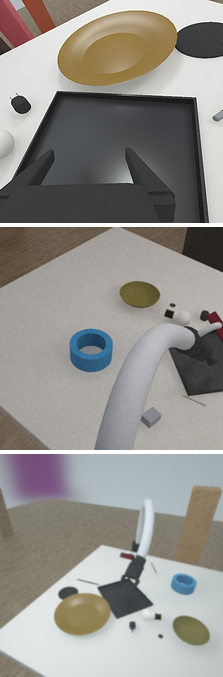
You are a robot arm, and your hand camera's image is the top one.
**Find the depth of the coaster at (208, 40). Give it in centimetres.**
23.3 cm

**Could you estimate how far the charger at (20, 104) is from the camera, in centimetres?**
21.0 cm

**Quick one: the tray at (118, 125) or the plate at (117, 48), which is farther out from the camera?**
The plate

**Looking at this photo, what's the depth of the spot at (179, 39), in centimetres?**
24.7 cm

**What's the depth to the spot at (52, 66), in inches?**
11.4 in

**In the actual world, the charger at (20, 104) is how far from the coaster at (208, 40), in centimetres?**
32.8 cm

